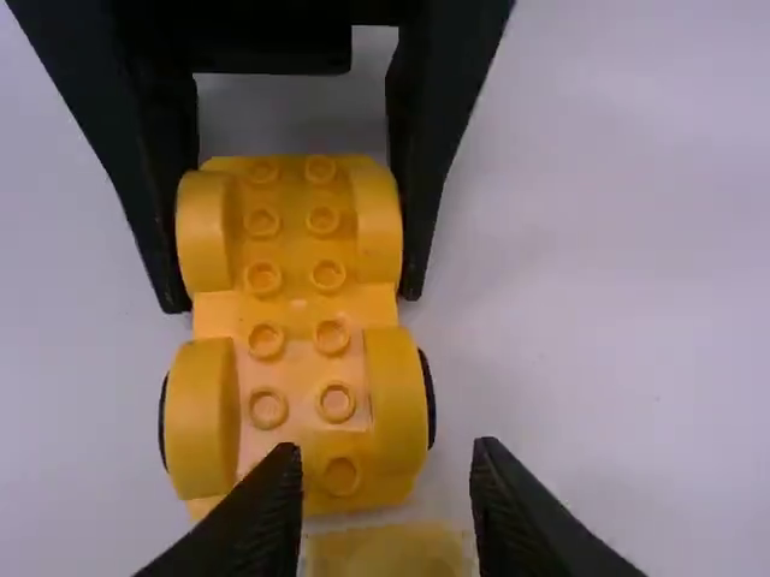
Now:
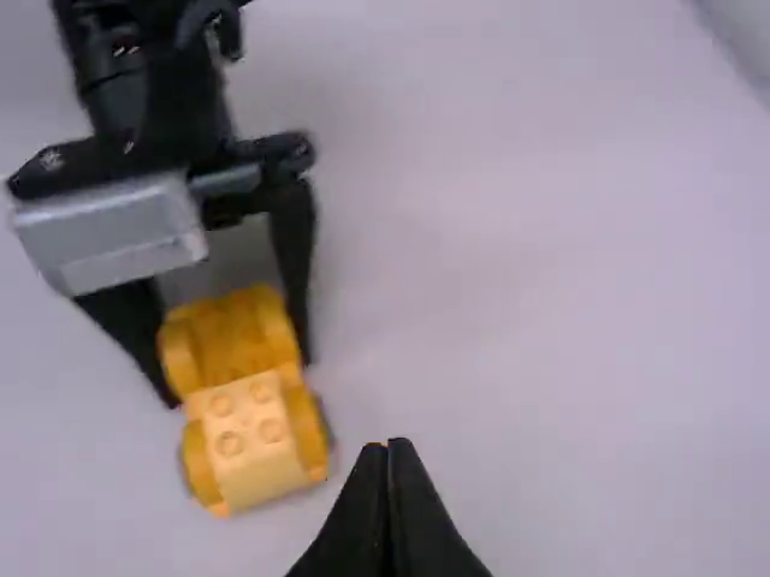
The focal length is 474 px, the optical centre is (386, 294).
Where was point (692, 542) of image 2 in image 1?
out of view
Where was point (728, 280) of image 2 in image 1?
out of view
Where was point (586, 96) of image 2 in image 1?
out of view
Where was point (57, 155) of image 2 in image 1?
moved
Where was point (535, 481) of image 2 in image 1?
out of view
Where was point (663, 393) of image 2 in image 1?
out of view
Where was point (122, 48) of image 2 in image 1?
out of view
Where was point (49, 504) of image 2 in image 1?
out of view
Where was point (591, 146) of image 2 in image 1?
out of view
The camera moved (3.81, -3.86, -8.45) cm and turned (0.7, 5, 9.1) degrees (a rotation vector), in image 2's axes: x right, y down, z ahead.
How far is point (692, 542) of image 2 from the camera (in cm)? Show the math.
In image 1: out of view, so can't triangulate
Depth ≈ 22.2 cm
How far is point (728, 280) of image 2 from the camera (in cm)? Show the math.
In image 1: out of view, so can't triangulate
Depth ≈ 28.2 cm
